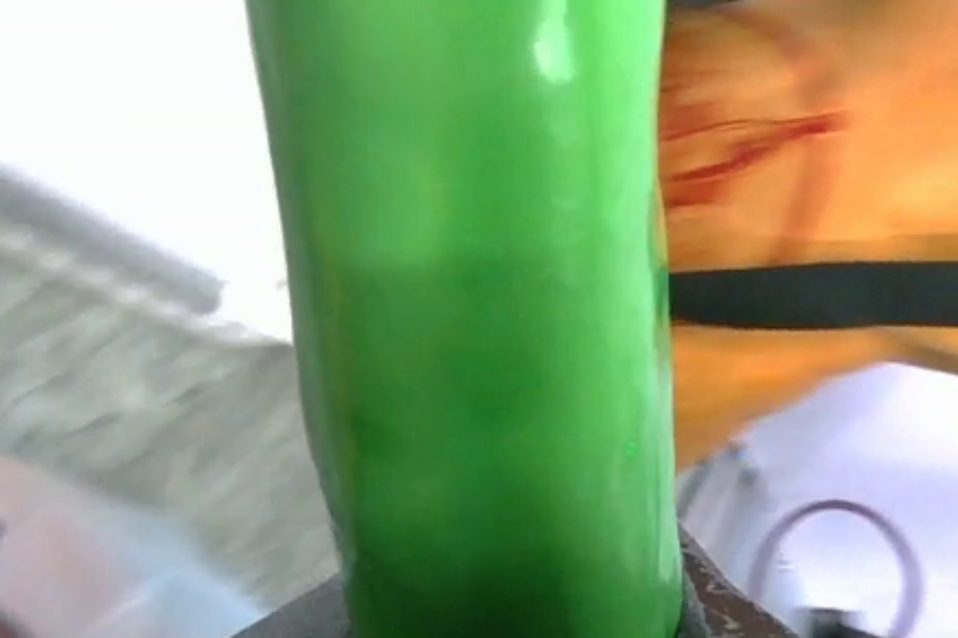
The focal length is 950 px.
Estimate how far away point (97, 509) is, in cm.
29.0
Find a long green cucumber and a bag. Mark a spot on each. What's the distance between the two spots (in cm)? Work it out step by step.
Long green cucumber: pixel (450, 1), depth ≈ 5.9 cm
Bag: pixel (871, 248), depth ≈ 36.3 cm
Offset in the image plane ≈ 12.3 cm
Depth offset = 36.3 − 5.9 = 30.4 cm
Distance = √(offset in the image plane² + depth offset²) = √(12.3² + 30.4²) = 32.8 cm
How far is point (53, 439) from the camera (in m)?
0.340
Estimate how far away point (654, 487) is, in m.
0.084
